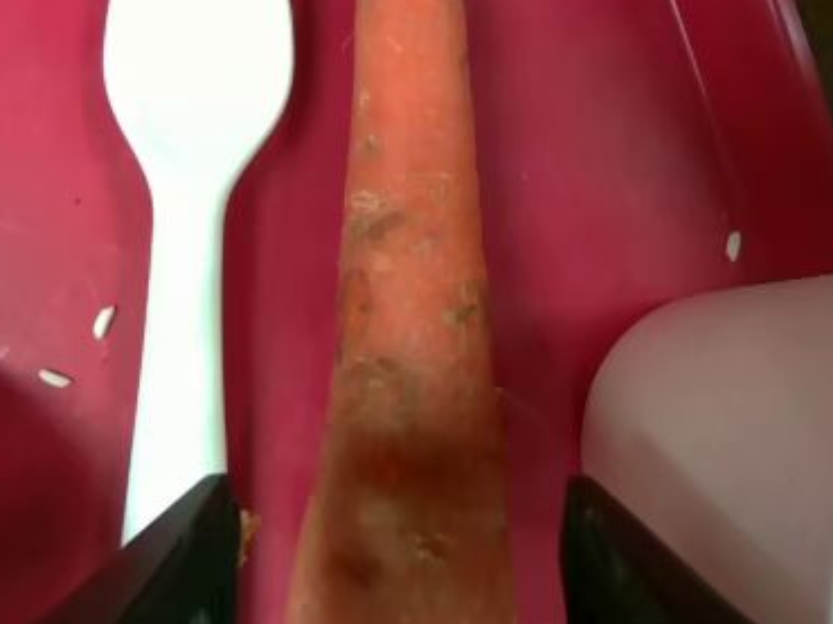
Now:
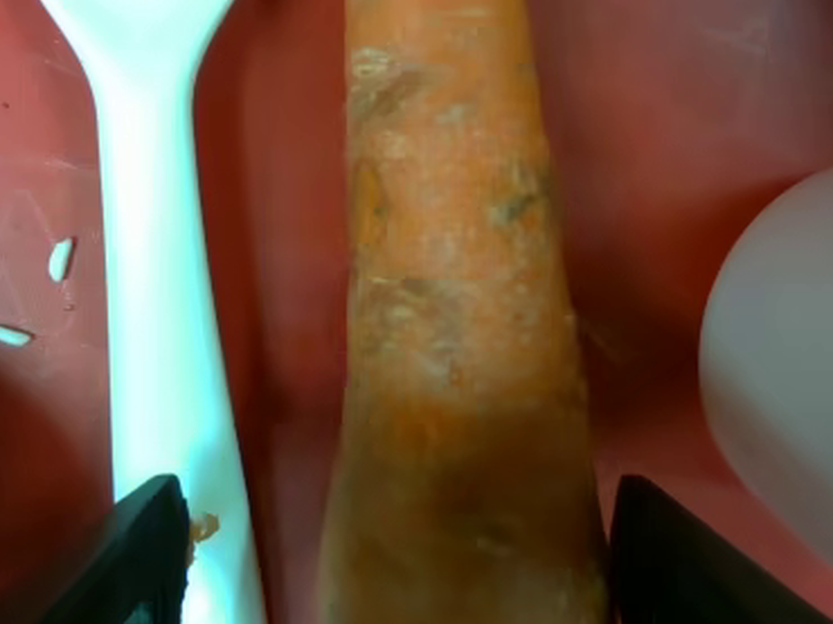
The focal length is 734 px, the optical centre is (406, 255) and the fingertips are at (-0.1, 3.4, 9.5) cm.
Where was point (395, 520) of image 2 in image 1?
[358, 539]
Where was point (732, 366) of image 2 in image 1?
[608, 433]
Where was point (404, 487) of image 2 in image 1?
[366, 514]
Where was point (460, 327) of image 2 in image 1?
[417, 397]
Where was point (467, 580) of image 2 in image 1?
[409, 583]
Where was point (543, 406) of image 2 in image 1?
[474, 459]
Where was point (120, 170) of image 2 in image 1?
[164, 259]
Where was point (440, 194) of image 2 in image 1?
[410, 300]
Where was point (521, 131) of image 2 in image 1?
[469, 260]
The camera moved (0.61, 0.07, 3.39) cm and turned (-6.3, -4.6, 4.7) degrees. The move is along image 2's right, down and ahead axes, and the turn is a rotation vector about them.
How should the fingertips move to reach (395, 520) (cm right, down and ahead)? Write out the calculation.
Same point in image 1: (358, 539)
Lens distortion: small
Without the rotation = (358, 539) rotated by (6.3, 4.6, -4.7) degrees = (437, 450)
Disparity in y = 450 - 520 = -70 px
Pixels from centre = 450 - 255 = 195 px
Depth = (focal length × move down - pixels from centre × move ahead) / disparity = (734 × 0.07 - 195 × 3.39) / (-70) = (51.38 - 661.05) / (-70) = -609.67 / (-70) = 8.7 cm
Right of the camera = (x - centre x) × depth / focal length = (395 - 406) × 8.7 / 734 = -0.1 cm
Down from the camera = (y - centre y) × depth / focal length = (520 - 255) × 8.7 / 734 = 3.1 cm
Offset = (right, down, depth) - fingertips = (-0.1, 3.1, 8.7) - (-0.1, 3.4, 9.5) = (0.0, -0.3, -0.8) cm
Would the fingertips close on that exact spot? yes
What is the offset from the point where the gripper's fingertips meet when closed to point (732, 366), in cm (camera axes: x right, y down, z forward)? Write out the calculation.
Same point in image 1: (608, 433)
Lens distortion: small
Without the rotation = (608, 433) rotated by (6.3, 4.6, -4.7) degrees = (679, 333)
Disparity in x = 679 - 732 = -53 px
Pixels from centre = 679 - 406 = 273 px
Depth = (focal length × move right - pixels from centre × move ahead) / disparity = (734 × 0.61 - 273 × 3.39) / (-53) = (447.74 - 925.47) / (-53) = -477.73 / (-53) = 9.0 cm
Right of the camera = (x - centre x) × depth / focal length = (732 - 406) × 9.0 / 734 = 4.0 cm
Down from the camera = (y - centre y) × depth / focal length = (366 - 255) × 9.0 / 734 = 1.4 cm
Offset = (right, down, depth) - fingertips = (4.0, 1.4, 9.0) - (-0.1, 3.4, 9.5) = (4.1, -2.0, -0.5) cm
Would the fingertips close on that exact spot? no
